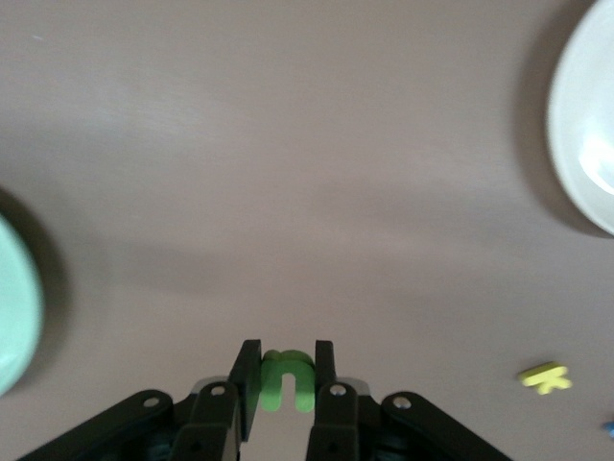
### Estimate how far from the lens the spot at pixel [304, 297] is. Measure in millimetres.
301

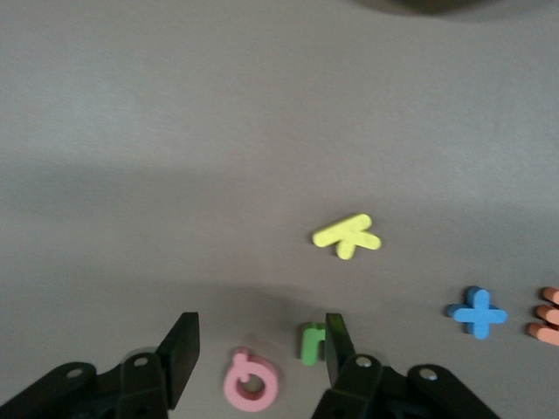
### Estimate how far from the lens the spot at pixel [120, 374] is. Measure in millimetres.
108

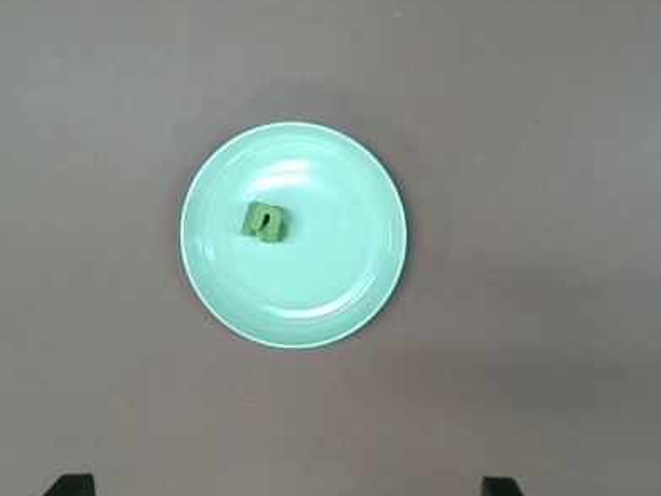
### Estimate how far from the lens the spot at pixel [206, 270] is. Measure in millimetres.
593

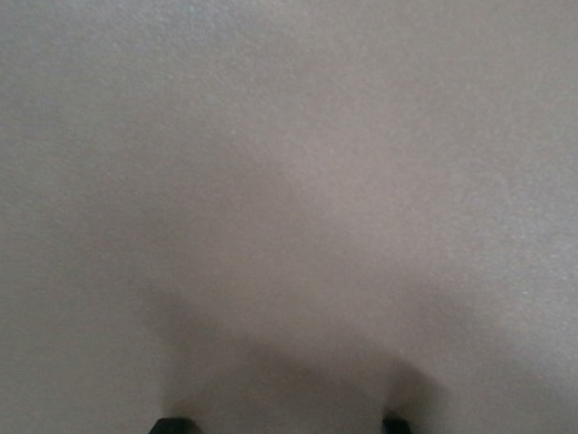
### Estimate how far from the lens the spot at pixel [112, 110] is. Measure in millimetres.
143

